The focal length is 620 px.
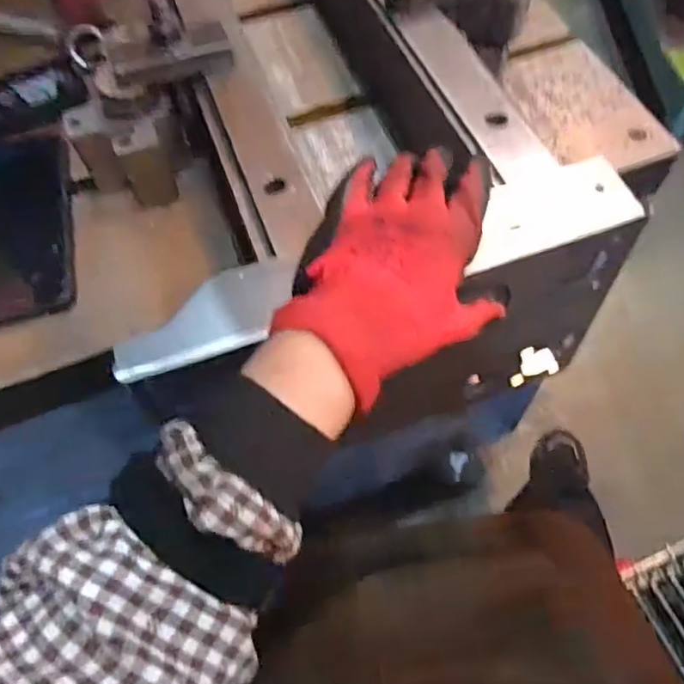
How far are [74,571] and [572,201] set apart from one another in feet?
1.008

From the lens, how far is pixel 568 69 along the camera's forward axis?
20.25 inches

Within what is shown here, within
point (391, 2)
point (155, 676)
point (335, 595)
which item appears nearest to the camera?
point (155, 676)

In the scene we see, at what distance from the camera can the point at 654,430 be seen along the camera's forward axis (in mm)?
1193

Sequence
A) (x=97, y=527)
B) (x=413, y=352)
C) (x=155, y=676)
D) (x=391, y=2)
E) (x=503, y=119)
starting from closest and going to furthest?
(x=155, y=676), (x=97, y=527), (x=413, y=352), (x=503, y=119), (x=391, y=2)

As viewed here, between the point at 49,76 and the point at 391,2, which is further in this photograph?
the point at 49,76

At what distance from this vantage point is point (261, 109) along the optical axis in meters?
0.401

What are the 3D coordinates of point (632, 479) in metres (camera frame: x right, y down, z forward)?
(0.562, 0.261, 1.224)

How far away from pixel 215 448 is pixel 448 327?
0.286 metres

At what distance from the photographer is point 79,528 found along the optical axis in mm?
249

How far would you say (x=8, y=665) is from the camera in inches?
8.74

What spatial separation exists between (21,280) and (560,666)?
49.6cm

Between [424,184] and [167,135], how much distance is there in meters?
0.211

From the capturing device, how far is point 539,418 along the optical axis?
3.838 feet

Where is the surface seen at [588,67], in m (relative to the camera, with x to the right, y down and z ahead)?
(0.211, -0.236, 0.513)

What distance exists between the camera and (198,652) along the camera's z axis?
0.239 m

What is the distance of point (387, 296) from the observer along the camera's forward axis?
282mm

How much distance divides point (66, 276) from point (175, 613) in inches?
11.49

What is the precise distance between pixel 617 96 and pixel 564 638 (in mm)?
445

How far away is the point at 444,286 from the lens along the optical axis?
11.99 inches

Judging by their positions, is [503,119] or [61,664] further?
[503,119]

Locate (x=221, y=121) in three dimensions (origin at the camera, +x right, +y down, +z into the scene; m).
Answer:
(-0.080, -0.146, 0.401)

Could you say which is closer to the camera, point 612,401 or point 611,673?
point 611,673
